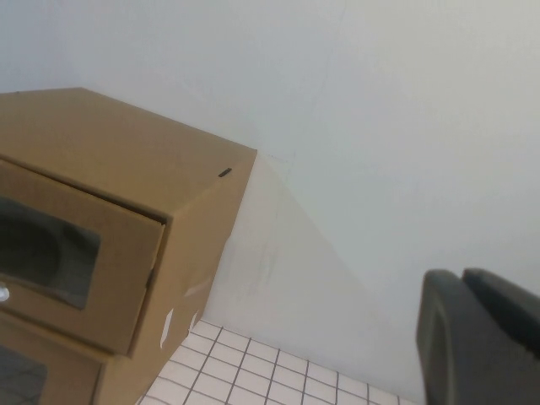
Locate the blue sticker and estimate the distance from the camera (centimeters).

Not found

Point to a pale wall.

(380, 126)

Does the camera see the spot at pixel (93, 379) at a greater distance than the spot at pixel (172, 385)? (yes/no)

No

